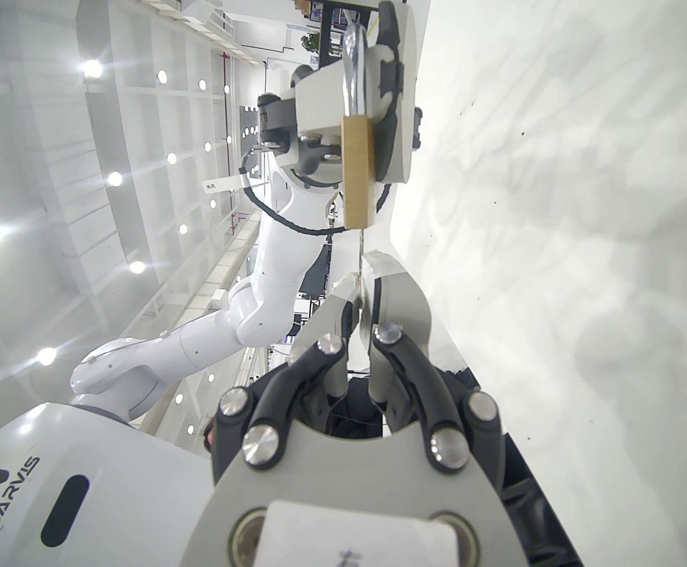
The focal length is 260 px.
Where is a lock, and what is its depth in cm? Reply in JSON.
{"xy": [357, 173], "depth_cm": 8.7}
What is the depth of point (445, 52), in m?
0.35
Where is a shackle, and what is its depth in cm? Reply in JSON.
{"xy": [352, 55], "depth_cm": 7.6}
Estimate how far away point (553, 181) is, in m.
0.18
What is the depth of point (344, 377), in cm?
8.8
